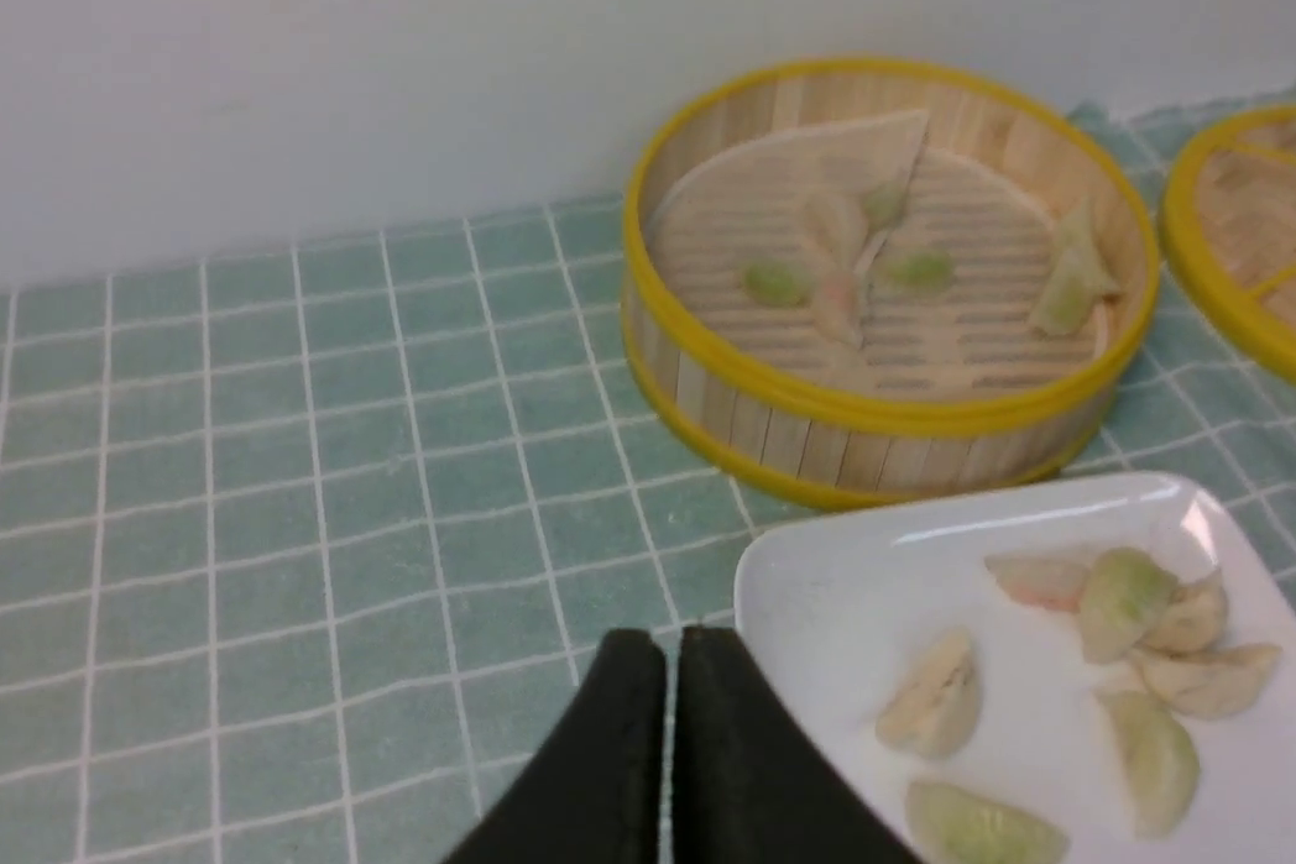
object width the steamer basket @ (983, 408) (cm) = 25.2
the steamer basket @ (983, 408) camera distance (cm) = 47.5
